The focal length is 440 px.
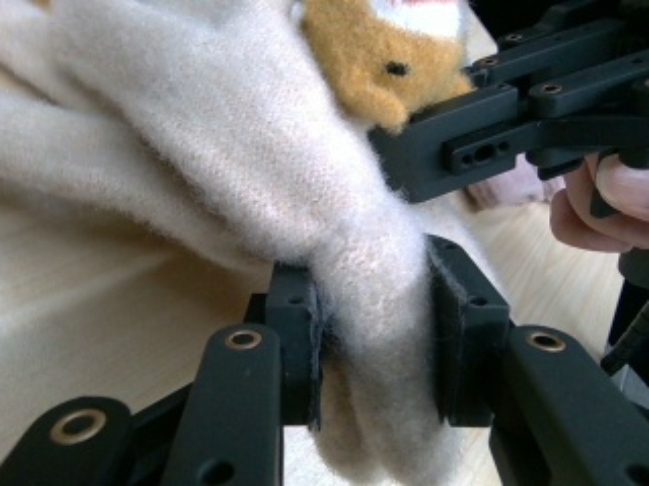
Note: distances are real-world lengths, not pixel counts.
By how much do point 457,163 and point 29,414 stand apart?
117 millimetres

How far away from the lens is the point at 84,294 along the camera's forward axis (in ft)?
0.411

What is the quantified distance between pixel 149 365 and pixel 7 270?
45mm

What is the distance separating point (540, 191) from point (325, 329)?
0.847 ft

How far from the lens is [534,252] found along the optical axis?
11.33 inches

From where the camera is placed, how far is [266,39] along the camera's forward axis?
3.20 inches

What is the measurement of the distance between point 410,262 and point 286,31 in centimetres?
5.0

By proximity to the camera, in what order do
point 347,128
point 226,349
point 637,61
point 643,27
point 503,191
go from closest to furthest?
1. point 226,349
2. point 347,128
3. point 637,61
4. point 643,27
5. point 503,191

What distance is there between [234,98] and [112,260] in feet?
0.257

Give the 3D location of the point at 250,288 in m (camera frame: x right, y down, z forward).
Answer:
(-0.026, 0.016, 0.154)

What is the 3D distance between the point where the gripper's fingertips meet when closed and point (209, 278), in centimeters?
6.1

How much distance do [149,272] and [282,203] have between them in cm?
7.5

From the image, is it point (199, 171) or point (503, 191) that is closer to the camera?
point (199, 171)

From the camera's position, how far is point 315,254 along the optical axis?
85mm

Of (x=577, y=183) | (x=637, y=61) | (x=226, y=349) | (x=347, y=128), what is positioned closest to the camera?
(x=226, y=349)

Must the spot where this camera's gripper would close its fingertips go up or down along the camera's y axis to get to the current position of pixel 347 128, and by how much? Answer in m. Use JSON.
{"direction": "up", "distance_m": 0.030}

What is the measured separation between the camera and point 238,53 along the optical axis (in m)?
0.081

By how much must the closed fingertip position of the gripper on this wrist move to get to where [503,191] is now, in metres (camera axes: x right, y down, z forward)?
(0.096, -0.038, 0.146)

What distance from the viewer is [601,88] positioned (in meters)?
0.106

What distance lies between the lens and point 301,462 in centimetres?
13.3

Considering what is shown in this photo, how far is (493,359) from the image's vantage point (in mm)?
73

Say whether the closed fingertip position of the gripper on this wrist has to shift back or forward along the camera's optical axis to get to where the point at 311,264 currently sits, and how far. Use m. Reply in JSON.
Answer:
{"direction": "back", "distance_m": 0.028}

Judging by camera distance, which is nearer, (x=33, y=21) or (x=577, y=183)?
(x=33, y=21)

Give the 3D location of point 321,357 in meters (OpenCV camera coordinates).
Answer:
(-0.001, 0.022, 0.086)

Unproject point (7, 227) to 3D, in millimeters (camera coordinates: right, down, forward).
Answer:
(-88, -4, 121)

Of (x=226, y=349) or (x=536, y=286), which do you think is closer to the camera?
(x=226, y=349)

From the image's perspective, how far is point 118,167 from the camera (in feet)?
0.296
